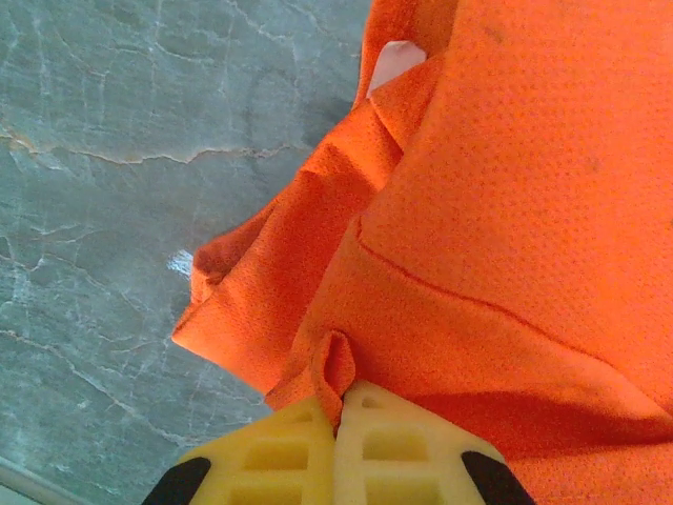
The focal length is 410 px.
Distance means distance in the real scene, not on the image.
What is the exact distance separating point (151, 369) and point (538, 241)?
0.463 feet

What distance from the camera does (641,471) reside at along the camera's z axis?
0.426 feet

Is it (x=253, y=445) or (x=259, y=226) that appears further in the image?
(x=259, y=226)

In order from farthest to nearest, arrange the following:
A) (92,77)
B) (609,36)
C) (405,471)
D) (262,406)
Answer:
(262,406)
(92,77)
(609,36)
(405,471)

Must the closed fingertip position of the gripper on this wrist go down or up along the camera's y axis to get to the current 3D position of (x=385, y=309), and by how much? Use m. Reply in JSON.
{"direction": "up", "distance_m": 0.019}

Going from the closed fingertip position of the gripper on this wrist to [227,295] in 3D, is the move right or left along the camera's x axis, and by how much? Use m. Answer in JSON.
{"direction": "left", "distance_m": 0.034}

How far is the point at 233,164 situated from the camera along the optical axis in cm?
13.5

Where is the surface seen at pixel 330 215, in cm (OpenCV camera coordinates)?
(0.0, -1.2, 12.8)

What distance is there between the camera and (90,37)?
126 millimetres

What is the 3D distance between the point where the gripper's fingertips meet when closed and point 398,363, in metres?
0.034

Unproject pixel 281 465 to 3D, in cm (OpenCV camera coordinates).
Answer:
(-0.9, 3.7, 7.2)

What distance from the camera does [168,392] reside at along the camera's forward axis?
15.9 centimetres

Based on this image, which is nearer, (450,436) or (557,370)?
(450,436)

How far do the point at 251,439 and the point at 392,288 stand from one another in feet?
0.197

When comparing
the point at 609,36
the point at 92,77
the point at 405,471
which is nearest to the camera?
the point at 405,471

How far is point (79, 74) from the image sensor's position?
0.423 ft

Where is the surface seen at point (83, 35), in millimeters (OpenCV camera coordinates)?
(-76, -67, 126)

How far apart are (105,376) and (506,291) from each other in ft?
0.482

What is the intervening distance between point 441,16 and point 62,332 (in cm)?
16.8

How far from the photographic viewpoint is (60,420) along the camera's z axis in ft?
0.537

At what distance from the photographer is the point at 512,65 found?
0.348 ft

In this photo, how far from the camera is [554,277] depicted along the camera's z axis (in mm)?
118

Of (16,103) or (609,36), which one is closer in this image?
(609,36)

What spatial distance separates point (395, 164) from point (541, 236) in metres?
0.045

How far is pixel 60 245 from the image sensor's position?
14.4 cm

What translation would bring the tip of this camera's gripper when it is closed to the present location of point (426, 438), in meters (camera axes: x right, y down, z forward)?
(0.015, -0.004, -0.025)

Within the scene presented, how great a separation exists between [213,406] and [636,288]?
0.497 ft
